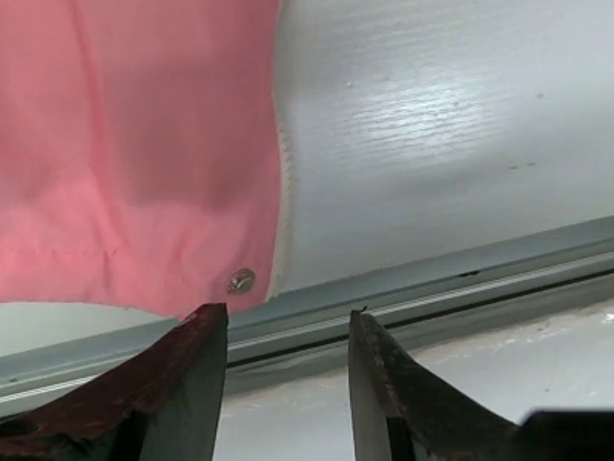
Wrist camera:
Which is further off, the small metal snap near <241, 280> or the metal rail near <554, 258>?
the metal rail

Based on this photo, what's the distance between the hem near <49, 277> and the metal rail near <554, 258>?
0.205 m

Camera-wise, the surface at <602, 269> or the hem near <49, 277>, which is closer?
the hem near <49, 277>

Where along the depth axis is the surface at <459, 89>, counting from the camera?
0.214 m

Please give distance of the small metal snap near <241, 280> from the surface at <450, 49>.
0.107 m

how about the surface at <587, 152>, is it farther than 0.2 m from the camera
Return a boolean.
true

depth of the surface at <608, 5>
0.212 m

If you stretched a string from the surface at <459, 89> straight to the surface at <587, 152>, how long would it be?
0.066 m

